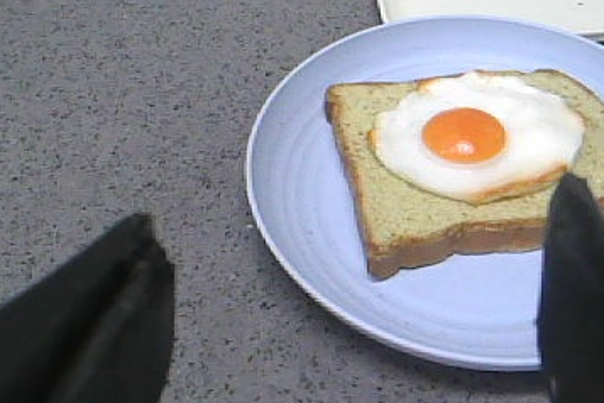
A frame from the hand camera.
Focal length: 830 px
Operator: Does the fried egg measure wider than 4 centimeters across? True or false?
Robot: true
Operator: Compute the depth of the fried egg in camera coordinates. Reply in plain English.
Robot: 40.0 centimeters, roughly.
Operator: Work out how far the pale blue plate is from the camera's viewpoint. Reply in plain English.
Robot: 36.3 centimeters or so.
